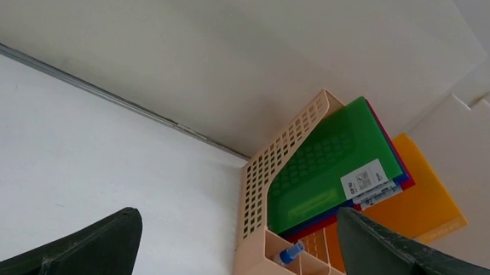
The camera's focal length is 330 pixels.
To be level with the white label at (369, 176), the gripper must still advance 26.3 centimetres.
The left/right displacement of the small bottle at (287, 255) relative to the tool tip is 6.4 centimetres right.
The left/right displacement of the white label at (369, 176) relative to the tool tip is 20.0 centimetres right.
